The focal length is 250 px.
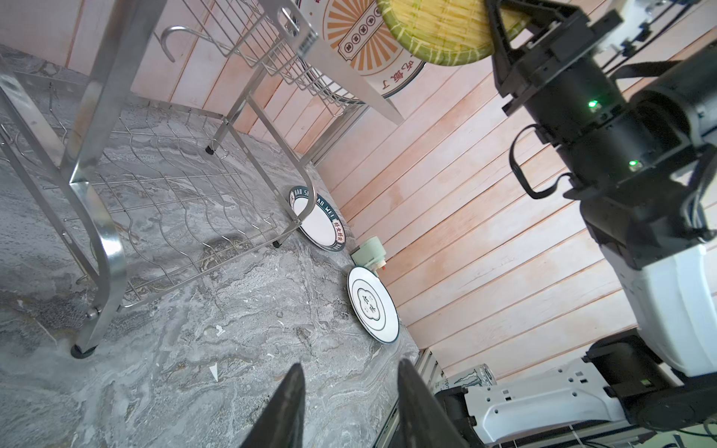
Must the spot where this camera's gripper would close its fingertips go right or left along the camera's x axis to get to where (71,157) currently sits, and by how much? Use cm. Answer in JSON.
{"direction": "left", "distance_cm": 18.1}

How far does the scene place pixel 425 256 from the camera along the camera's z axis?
0.795m

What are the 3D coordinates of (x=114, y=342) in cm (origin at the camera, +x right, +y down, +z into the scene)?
(-24.4, 10.7, 25.8)

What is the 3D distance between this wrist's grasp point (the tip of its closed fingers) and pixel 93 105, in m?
0.196

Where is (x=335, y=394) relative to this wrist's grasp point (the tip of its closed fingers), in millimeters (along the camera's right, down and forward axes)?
(-27, 209, 333)

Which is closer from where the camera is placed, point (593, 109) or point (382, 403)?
point (593, 109)

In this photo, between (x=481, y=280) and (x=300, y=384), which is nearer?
(x=300, y=384)

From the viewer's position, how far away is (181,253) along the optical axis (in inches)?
14.10

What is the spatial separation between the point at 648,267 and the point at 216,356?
48.9cm

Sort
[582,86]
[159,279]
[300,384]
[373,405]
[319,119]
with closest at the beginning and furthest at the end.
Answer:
[300,384]
[582,86]
[159,279]
[373,405]
[319,119]

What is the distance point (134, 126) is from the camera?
0.420m

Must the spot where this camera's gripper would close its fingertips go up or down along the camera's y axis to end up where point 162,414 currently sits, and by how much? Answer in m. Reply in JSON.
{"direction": "down", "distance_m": 0.124}

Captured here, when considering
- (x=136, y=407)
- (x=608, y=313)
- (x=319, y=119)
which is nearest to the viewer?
(x=136, y=407)

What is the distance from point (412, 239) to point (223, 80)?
641 mm

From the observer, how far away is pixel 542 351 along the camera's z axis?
668 millimetres

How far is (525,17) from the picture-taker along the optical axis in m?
0.241

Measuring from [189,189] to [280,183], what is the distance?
0.835 feet

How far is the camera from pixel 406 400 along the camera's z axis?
78 mm

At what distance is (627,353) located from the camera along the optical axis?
34.8 centimetres

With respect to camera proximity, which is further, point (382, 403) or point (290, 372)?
point (382, 403)

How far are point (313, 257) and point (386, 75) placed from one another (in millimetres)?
382

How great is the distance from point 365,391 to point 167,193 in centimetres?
47.6

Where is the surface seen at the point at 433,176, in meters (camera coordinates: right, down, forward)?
(0.252, -0.159, 0.777)

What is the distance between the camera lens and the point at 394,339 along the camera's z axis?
24.48 inches

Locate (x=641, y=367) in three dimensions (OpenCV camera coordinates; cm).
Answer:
(38.7, 16.9, 33.3)

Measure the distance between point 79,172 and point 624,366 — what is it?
622 millimetres

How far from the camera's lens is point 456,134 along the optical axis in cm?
74.4
